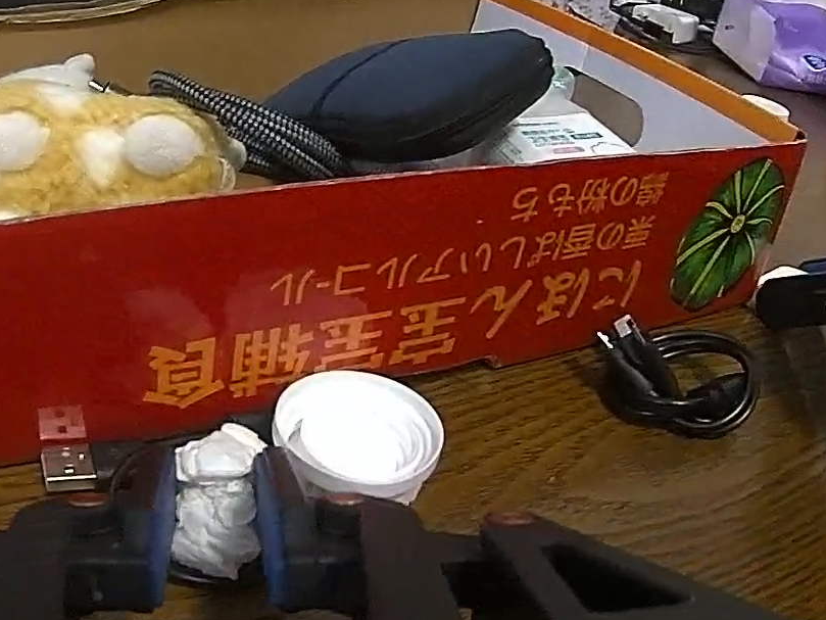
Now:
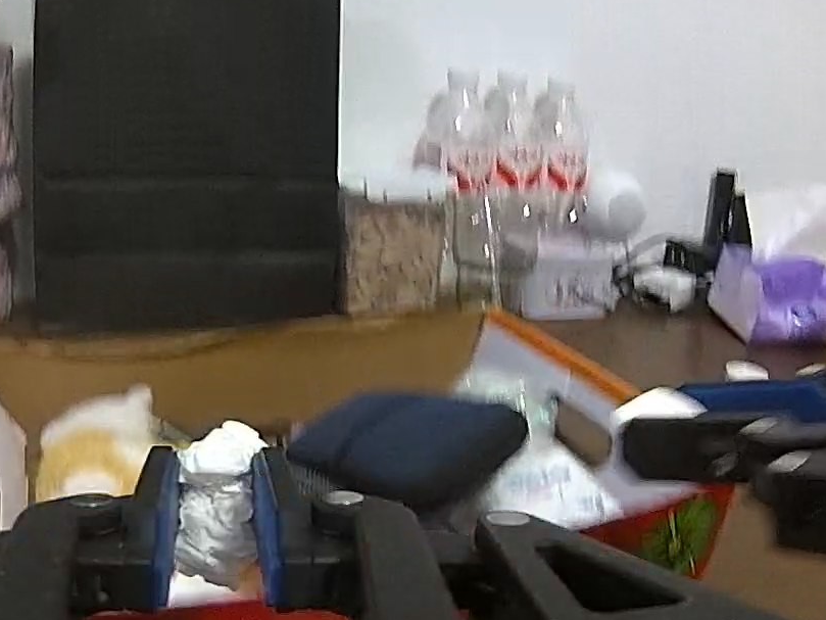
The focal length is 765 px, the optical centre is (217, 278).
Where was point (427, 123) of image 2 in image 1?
out of view
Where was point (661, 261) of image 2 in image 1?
out of view
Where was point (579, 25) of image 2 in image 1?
out of view
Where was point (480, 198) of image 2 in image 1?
out of view
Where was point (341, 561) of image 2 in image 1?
on the gripper
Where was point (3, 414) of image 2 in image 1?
out of view
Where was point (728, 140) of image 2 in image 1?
out of view
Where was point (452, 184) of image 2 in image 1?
out of view
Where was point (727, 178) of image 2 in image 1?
out of view
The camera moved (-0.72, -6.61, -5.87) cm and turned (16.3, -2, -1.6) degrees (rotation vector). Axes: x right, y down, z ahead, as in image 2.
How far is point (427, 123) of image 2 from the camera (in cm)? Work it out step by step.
Same point in image 1: out of view, so can't triangulate
Estimated depth ≈ 75.0 cm
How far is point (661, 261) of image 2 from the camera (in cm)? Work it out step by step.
Same point in image 1: out of view, so can't triangulate
Estimated depth ≈ 81.3 cm
